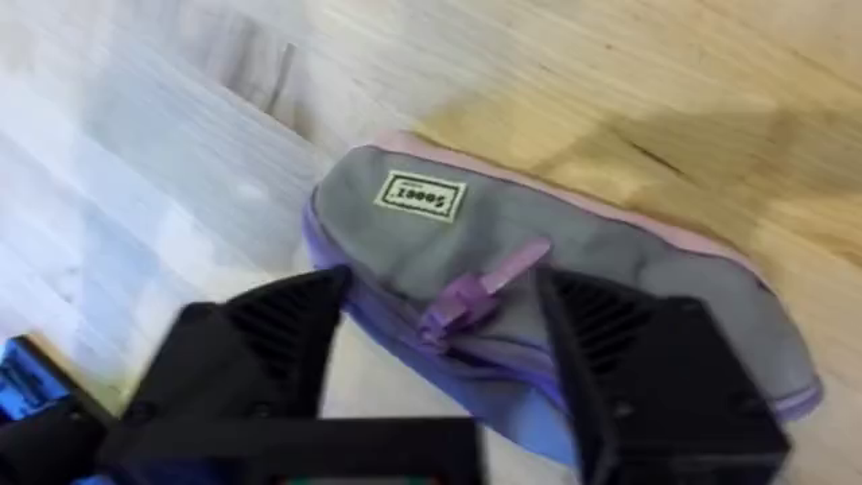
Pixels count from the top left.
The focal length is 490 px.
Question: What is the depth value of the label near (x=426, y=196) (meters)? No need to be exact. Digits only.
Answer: 0.22

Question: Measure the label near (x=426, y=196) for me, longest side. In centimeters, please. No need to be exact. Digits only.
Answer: 4

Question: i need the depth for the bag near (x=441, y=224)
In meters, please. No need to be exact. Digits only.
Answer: 0.22

